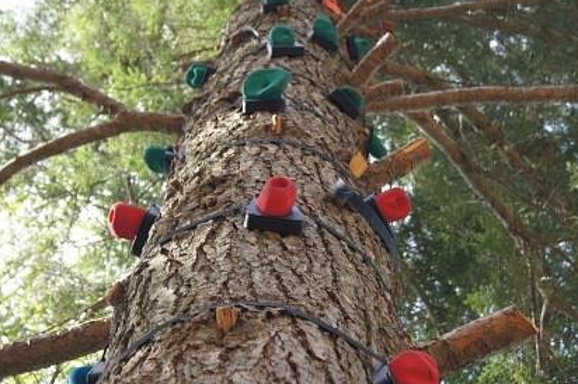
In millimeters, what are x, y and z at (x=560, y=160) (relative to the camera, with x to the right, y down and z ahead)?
(1791, -208, 5909)

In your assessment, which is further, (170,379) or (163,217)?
(163,217)

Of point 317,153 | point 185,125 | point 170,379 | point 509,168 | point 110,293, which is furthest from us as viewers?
point 509,168

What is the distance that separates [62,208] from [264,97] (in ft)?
11.8

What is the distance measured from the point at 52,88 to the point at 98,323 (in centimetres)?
171

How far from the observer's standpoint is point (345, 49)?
381cm

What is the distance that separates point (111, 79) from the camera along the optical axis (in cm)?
582

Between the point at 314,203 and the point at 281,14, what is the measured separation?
172cm

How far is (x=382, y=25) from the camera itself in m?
4.70

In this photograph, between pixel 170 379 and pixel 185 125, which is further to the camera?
pixel 185 125

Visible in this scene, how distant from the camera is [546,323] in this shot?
4.53 m

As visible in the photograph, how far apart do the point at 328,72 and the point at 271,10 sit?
655mm

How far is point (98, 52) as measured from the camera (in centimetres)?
614

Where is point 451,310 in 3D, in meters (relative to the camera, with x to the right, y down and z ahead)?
(1.05, 0.77, 5.90)

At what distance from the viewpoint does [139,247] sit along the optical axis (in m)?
2.39

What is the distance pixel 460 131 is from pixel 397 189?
338 centimetres

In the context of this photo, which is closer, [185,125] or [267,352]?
[267,352]

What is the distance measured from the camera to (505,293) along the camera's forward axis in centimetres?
489

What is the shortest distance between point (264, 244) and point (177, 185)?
0.54m

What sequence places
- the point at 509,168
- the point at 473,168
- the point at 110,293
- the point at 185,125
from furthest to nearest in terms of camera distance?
the point at 509,168
the point at 473,168
the point at 185,125
the point at 110,293

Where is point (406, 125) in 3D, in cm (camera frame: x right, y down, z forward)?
(80, -45, 611)

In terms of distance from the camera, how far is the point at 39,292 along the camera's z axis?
5073 mm

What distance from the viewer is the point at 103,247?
5444 mm
